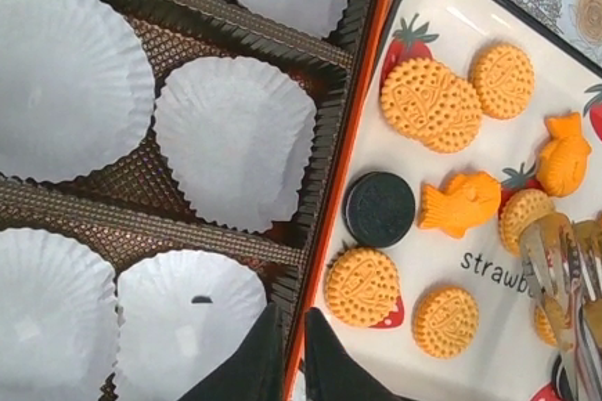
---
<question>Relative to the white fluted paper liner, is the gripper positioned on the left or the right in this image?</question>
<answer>Right.</answer>
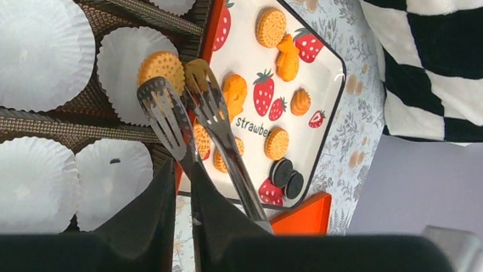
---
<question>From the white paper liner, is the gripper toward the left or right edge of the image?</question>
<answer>Right.</answer>
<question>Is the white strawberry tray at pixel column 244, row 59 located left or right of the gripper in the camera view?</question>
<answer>Right.</answer>
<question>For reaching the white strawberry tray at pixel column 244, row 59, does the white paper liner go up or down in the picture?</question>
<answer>Up.</answer>
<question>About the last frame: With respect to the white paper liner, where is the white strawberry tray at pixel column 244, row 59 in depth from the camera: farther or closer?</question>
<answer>Farther.</answer>
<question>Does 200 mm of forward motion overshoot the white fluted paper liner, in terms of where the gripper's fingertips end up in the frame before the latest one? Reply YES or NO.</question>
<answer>YES.</answer>
